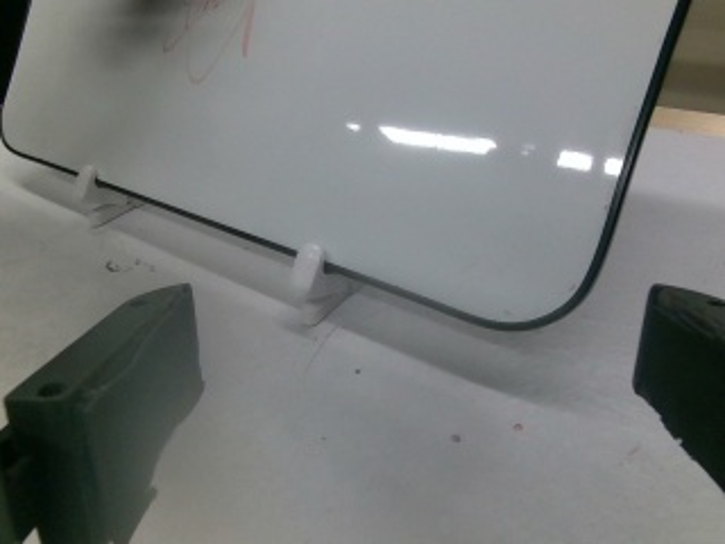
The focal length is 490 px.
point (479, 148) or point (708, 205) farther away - Point (708, 205).
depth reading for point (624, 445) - 160mm.
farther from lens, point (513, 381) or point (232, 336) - Point (232, 336).
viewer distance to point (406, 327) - 212mm.
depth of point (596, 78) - 162mm.
